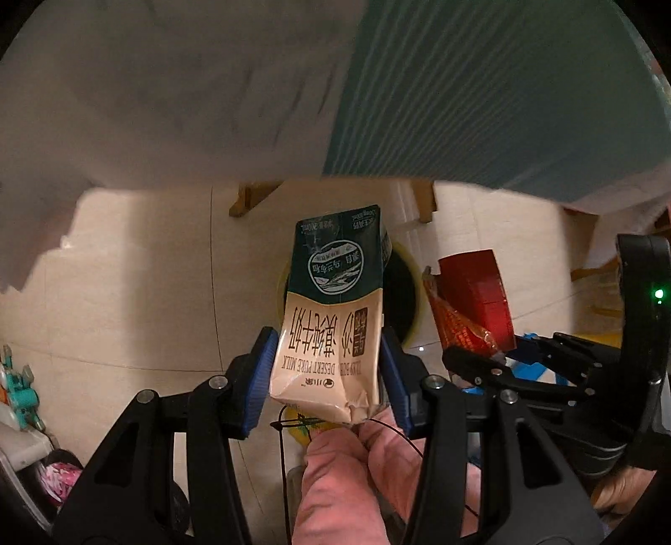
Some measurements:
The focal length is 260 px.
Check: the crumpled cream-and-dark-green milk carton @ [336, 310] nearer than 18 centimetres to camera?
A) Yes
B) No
A) Yes
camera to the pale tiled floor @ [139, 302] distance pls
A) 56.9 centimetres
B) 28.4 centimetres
A) 56.9 centimetres
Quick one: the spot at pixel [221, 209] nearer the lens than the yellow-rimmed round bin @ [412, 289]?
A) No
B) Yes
A) No
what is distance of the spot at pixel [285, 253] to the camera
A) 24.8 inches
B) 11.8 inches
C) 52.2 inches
A) 24.8 inches
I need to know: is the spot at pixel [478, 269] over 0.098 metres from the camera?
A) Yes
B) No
A) Yes
